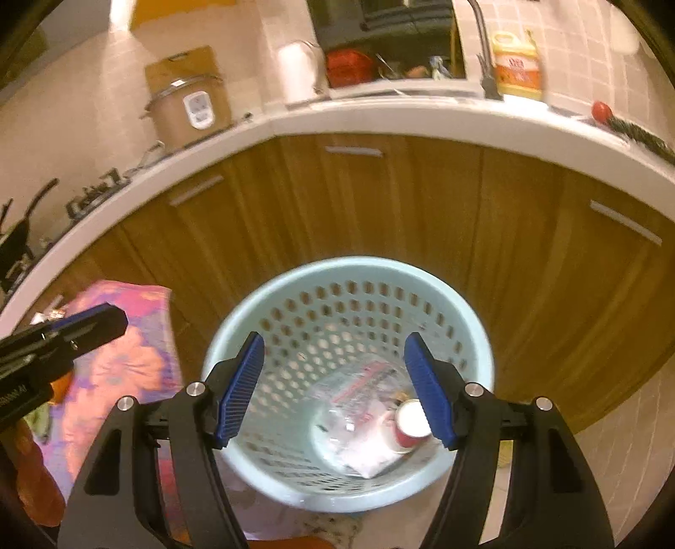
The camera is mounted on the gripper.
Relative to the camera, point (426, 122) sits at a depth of 32.5 cm.
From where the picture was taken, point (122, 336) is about 20.8 cm away.
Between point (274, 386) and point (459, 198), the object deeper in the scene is point (459, 198).
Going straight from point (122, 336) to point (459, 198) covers 50.9 cm.
